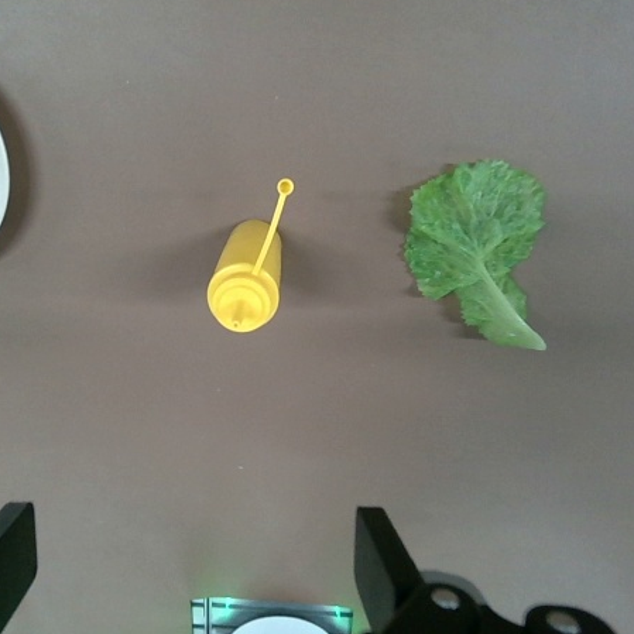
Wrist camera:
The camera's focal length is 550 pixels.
The lettuce leaf sits on which side of the fingers, left or right?

Right, judging by the image.

The yellow squeeze bottle sits on which side of the fingers, left or right?

Right, judging by the image.

Teleop check — nudging the hand 32 centimeters forward, would it still be short of the yellow squeeze bottle? (yes/no)

No.

Quick one: depth of the lettuce leaf?

Its depth is about 44.3 centimeters.

